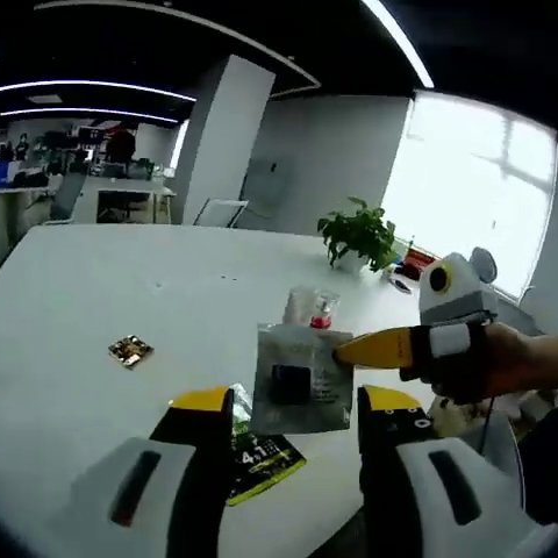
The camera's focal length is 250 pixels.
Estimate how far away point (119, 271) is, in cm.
53.4
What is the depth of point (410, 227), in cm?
227.5
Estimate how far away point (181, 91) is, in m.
3.486
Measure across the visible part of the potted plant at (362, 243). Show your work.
Physical span ≈ 32.9 cm
Endpoints: (338, 211), (380, 268)
Span in the image = √((380 − 338)² + (268 − 211)²) = 71 px
